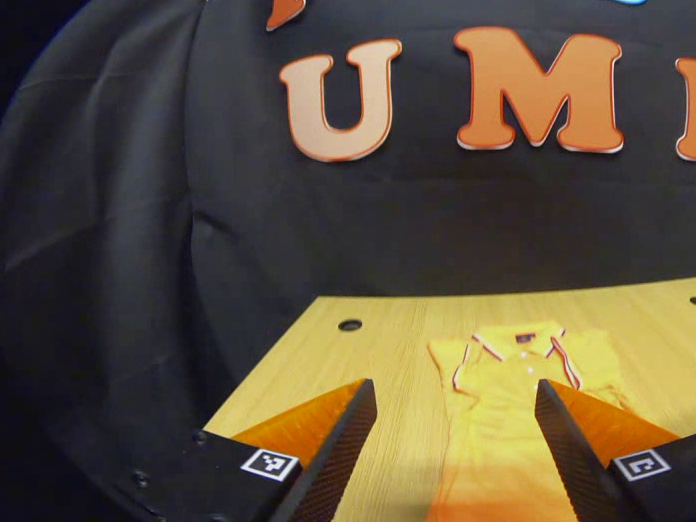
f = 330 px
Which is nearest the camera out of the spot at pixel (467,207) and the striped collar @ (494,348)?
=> striped collar @ (494,348)
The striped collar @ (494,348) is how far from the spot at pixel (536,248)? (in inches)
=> 11.9
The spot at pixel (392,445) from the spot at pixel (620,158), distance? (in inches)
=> 28.5
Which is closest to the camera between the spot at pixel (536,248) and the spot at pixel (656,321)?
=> spot at pixel (656,321)
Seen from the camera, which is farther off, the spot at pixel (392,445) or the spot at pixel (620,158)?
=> spot at pixel (620,158)
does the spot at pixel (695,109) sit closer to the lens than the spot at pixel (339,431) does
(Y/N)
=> N.
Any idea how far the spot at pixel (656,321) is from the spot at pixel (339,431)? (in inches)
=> 27.1
